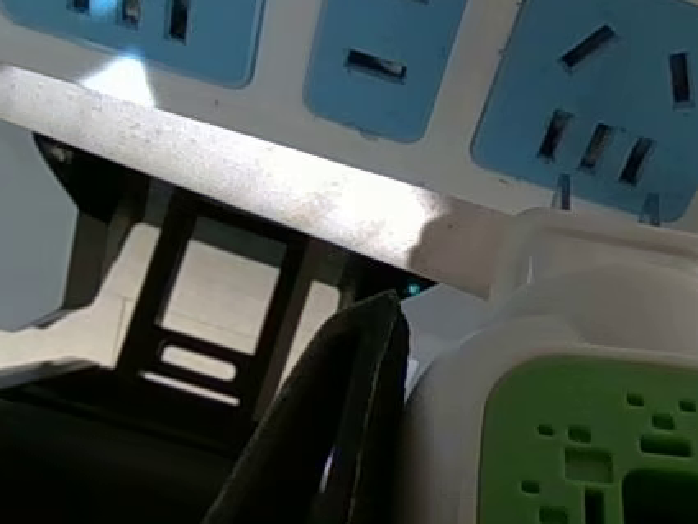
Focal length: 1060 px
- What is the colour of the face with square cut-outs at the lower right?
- Green
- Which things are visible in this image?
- Power strip, white object with patterned face, black parts, floor
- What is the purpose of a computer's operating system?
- It manages the computer's hardware and allows other programs to run.
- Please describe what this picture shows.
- The picture shows a close view of a pale strip with blue socket panels, beside a white object with a patterned face and some black parts in front of a light surface.
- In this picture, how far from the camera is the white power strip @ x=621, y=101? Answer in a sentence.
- From the look of it, the white power strip @ x=621, y=101 is 16.1 centimetres from the camera.
